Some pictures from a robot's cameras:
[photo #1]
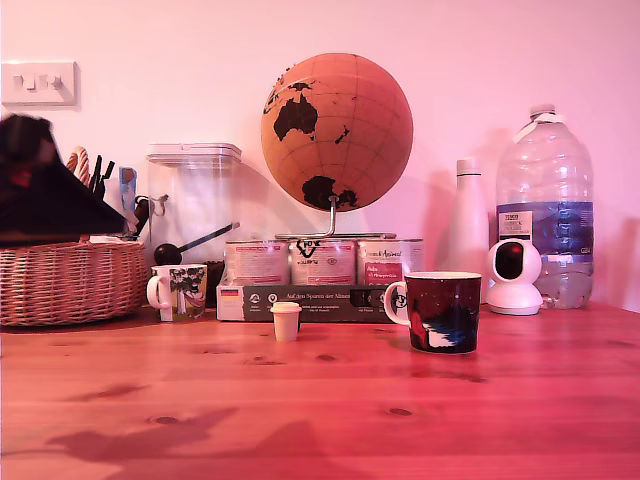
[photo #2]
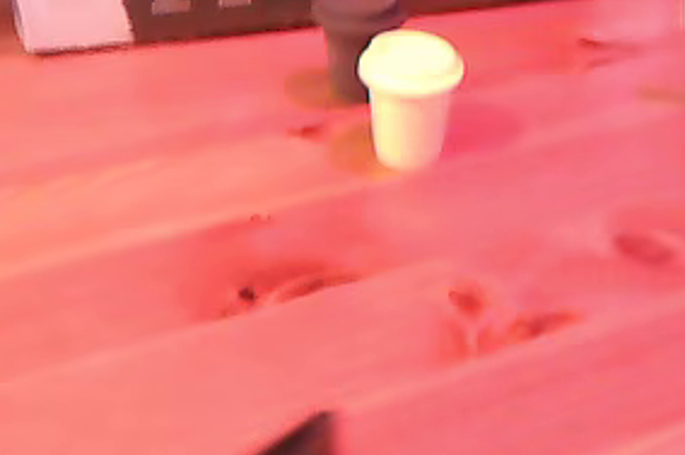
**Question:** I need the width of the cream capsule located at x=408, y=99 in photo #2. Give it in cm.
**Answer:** 2.9

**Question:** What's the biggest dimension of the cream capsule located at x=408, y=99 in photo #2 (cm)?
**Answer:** 5.1

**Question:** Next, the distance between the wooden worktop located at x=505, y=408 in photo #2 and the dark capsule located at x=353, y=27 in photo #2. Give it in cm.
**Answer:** 16.9

